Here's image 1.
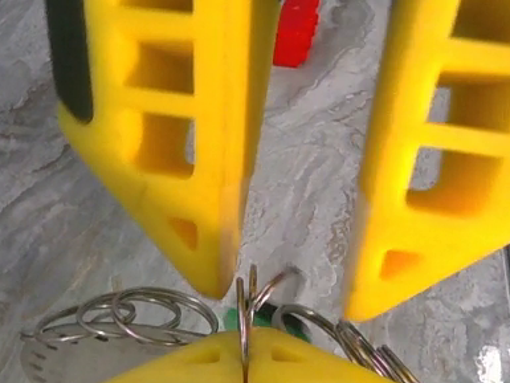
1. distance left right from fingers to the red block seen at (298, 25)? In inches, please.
Right: 1.7 inches.
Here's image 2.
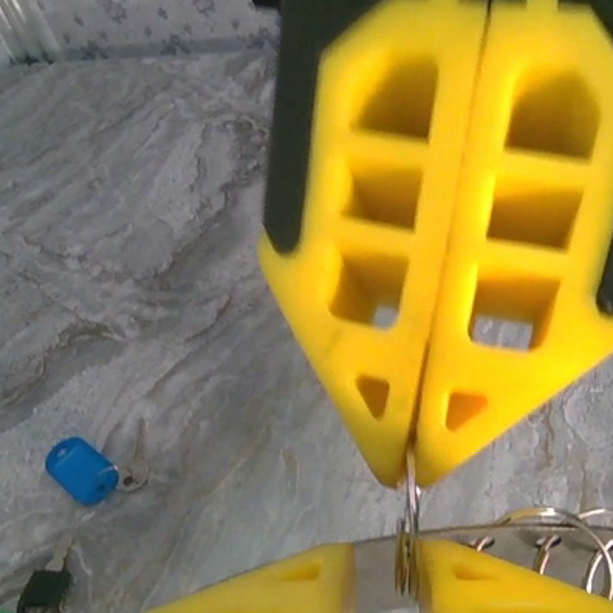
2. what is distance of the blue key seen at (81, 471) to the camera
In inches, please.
~11.5 inches.
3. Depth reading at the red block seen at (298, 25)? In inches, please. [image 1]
~15.0 inches.
